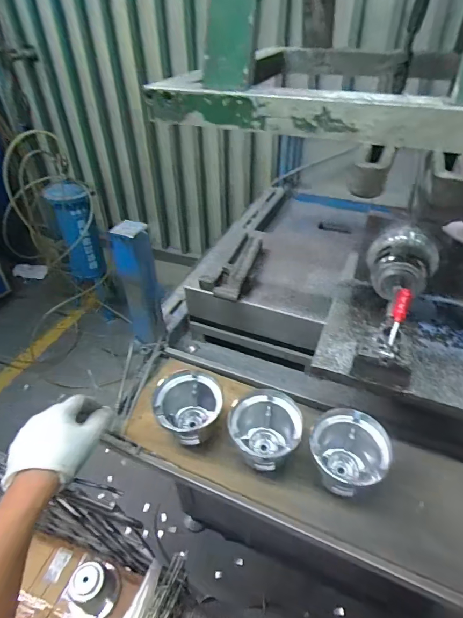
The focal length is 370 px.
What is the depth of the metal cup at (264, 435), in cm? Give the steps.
Opposite edges: (264, 389), (264, 471)
Actual size ≈ 11.0 cm
Size in the image = 471 - 389 = 82 px
Distance = focal length × actual size / size in the image = 370 × 11.0 / 82 = 49.6 cm
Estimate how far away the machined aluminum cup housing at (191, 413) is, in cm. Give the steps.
Opposite edges: (187, 370), (187, 446)
Actual size ≈ 10.9 cm
Size in the image = 446 - 370 = 76 px
Distance = focal length × actual size / size in the image = 370 × 10.9 / 76 = 53.1 cm
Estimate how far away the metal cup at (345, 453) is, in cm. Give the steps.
Opposite edges: (351, 409), (351, 497)
Actual size ≈ 11.1 cm
Size in the image = 497 - 409 = 88 px
Distance = focal length × actual size / size in the image = 370 × 11.1 / 88 = 46.7 cm
